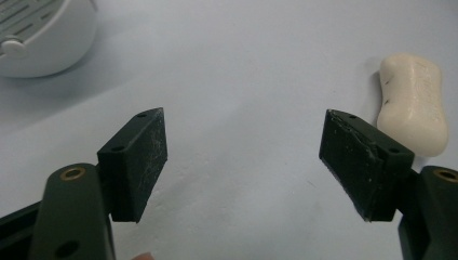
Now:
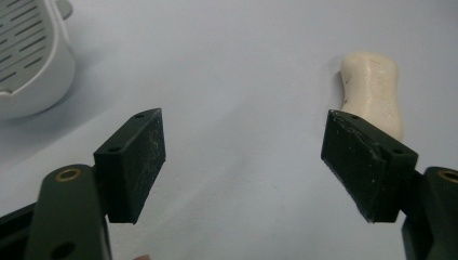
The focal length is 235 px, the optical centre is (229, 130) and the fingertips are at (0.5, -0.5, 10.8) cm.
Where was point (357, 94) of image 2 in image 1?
[401, 94]
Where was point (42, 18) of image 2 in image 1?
out of view
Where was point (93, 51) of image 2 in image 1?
[119, 19]
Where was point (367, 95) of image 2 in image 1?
[414, 97]
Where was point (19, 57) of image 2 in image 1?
[36, 8]
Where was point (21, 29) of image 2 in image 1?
out of view
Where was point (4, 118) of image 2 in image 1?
[9, 76]
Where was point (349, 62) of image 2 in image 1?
[391, 62]
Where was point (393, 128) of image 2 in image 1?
[439, 132]
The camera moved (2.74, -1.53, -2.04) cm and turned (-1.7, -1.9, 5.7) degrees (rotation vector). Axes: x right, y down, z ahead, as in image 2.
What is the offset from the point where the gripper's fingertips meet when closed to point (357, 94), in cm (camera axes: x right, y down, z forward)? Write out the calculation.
In image 1: (401, 94)
Lens distortion: small
Corrected for the turn = (401, 94) rotated by (1.7, 1.9, -5.7) degrees = (409, 68)
Parallax in x = 409 - 357 = 52 px
Pixels from centre = 409 - 229 = 180 px
Depth = (focal length * move right - pixels from centre * move ahead) / parallax = (235 * 2.74 - 180 * (-2.04)) / 52 = (643.9 - (-367.2)) / 52 = 1011.1 / 52 = 19.4 cm
Right of the camera = (x - centre x) * depth / focal length = (357 - 229) * 19.4 / 235 = 10.6 cm
Down from the camera = (y - centre y) * depth / focal length = (94 - 130) * 19.4 / 235 = -3.0 cm
From the fingertips = (right, down, depth) - fingertips = (10.6, -3.0, 19.4) - (0.5, -0.5, 10.8) = (10.1, -2.5, 8.6) cm
Between the fingers? no
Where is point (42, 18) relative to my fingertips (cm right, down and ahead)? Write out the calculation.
In image 1: out of view, so can't triangulate
Depth by eye ~ 15.9 cm
Right of the camera = (x - centre x) * depth / focal length = (42 - 229) * 15.9 / 235 = -12.7 cm
Down from the camera = (y - centre y) * depth / focal length = (18 - 130) * 15.9 / 235 = -7.6 cm
From the fingertips = (right, down, depth) - fingertips = (-12.7, -7.6, 15.9) - (0.5, -0.5, 10.8) = (-13.2, -7.1, 5.1) cm
Between the fingers? no
